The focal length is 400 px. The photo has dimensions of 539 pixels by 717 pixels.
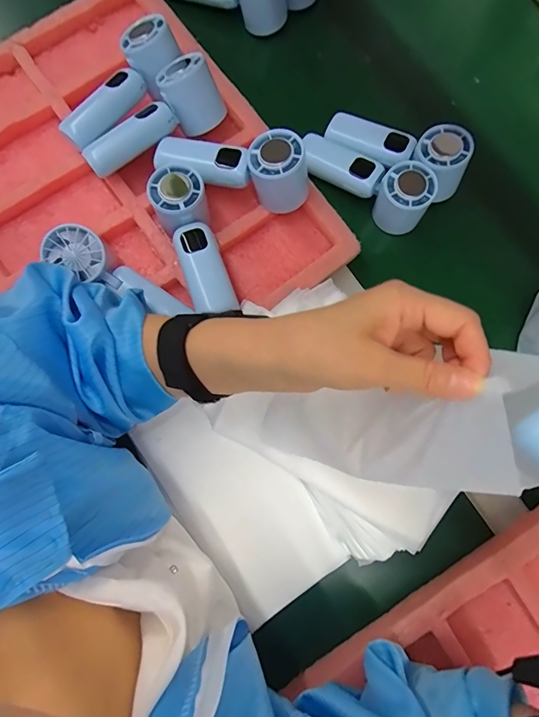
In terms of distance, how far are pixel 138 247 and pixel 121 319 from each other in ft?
0.494

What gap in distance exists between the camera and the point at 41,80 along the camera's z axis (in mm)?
423

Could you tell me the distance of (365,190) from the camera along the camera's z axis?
0.417 metres

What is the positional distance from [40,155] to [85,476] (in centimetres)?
37.1

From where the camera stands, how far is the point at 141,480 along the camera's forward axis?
31.7 cm

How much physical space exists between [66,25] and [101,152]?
0.171 meters

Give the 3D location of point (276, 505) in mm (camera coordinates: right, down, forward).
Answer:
(7, 145, 391)

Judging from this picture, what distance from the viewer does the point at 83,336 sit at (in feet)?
0.869

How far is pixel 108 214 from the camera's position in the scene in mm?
400

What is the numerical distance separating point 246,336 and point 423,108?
0.511 meters

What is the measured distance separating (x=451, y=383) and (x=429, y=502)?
0.196 metres

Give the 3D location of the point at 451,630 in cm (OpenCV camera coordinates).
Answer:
(16.0, 23.9, 34.9)

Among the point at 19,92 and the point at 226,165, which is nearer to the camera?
the point at 226,165

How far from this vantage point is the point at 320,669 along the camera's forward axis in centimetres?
35.5

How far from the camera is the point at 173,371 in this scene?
27.3cm

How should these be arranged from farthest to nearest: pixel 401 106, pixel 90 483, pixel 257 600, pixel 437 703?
1. pixel 401 106
2. pixel 257 600
3. pixel 437 703
4. pixel 90 483

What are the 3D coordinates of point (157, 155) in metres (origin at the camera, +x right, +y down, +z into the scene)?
(-0.110, -0.199, 0.389)

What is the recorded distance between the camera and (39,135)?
425 mm

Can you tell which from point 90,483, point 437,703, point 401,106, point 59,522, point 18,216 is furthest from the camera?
point 401,106

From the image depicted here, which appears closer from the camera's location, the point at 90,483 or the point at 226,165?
the point at 90,483

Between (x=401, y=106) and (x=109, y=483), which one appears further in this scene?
(x=401, y=106)

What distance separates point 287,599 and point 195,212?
0.377m

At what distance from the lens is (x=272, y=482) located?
0.393 metres
